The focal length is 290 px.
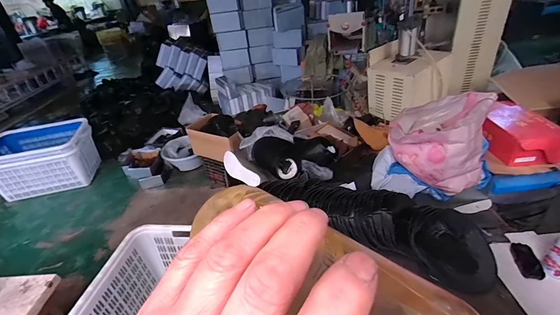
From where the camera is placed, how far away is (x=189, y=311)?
0.108 metres

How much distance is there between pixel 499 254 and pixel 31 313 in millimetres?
1714

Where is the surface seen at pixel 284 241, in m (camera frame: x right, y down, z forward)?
(0.002, 0.032, 0.111)

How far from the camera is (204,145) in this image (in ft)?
7.647

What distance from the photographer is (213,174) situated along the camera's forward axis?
97.36 inches

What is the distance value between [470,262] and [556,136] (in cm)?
61.5

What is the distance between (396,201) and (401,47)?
0.868 metres

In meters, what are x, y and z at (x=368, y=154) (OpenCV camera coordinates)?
(0.386, -0.012, 1.273)

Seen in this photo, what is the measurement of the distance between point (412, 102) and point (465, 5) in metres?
0.871

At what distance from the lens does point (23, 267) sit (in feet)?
6.455

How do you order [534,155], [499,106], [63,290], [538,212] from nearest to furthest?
[534,155] < [499,106] < [538,212] < [63,290]

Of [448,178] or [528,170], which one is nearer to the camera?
[448,178]

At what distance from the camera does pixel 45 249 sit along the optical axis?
6.924 feet

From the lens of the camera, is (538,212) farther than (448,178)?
Yes

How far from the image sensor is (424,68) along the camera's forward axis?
129.2 centimetres

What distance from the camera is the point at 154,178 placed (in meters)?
2.614

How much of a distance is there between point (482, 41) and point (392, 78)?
2.842 feet

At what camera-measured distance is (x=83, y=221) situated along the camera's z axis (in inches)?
94.66

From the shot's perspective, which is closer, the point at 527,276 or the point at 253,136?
the point at 527,276

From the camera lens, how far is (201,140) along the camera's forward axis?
91.83 inches

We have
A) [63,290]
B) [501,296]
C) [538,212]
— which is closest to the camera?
[501,296]

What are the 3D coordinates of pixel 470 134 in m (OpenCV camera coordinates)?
(0.583, -0.072, 0.887)

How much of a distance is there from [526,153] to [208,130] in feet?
6.458
